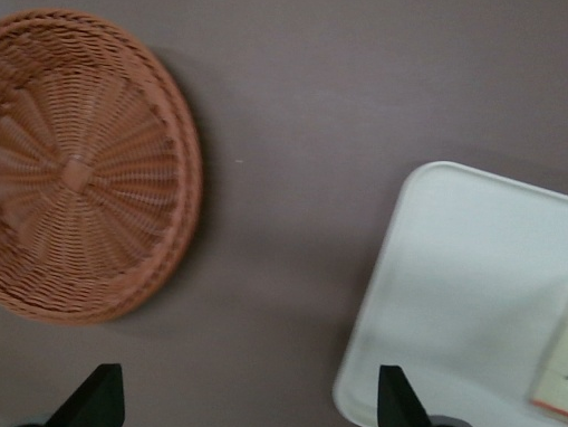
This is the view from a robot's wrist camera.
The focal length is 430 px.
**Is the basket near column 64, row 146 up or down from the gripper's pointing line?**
up

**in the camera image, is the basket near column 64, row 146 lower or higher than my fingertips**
higher

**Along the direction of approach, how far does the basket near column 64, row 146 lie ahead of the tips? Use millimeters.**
301

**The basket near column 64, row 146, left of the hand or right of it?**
left

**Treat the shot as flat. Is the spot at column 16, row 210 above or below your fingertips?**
above

